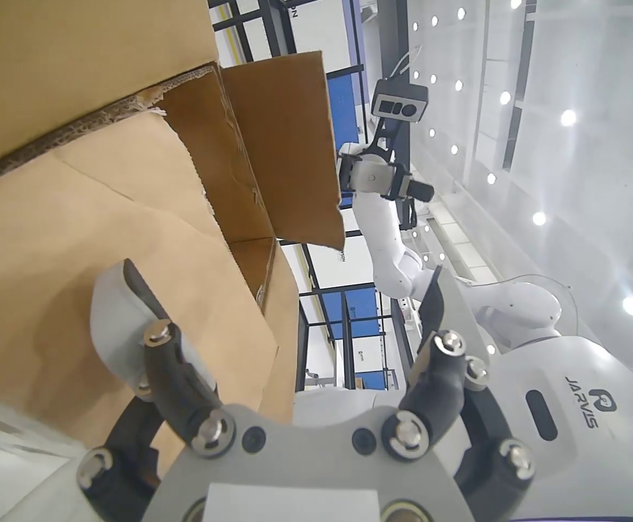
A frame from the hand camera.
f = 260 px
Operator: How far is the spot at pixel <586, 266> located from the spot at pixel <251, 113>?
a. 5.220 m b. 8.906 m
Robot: a
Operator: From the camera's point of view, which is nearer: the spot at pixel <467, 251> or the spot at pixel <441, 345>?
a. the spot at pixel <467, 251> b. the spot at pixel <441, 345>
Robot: b
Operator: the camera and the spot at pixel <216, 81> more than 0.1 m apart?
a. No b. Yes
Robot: b
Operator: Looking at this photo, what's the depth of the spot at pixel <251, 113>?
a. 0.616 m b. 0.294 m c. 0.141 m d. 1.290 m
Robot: b
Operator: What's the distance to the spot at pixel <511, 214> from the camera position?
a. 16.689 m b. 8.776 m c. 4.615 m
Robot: c
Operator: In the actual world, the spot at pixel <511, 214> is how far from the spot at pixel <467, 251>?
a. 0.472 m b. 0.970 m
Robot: b
